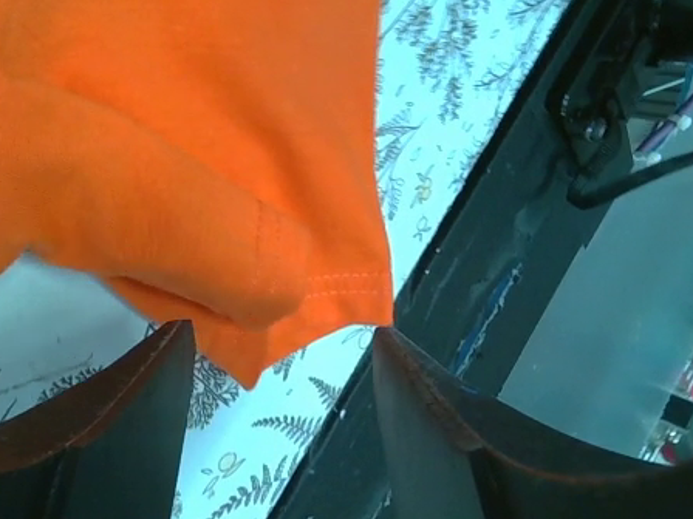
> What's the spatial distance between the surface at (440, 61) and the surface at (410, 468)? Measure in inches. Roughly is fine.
roughly 7 in
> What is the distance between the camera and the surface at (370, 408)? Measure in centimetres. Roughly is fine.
roughly 27 cm
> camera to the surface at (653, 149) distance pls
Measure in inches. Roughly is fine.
roughly 16 in
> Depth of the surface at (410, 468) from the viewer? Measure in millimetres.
roughly 102 mm
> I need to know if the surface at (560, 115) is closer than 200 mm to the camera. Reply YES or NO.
NO
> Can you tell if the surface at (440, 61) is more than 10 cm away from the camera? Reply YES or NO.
YES
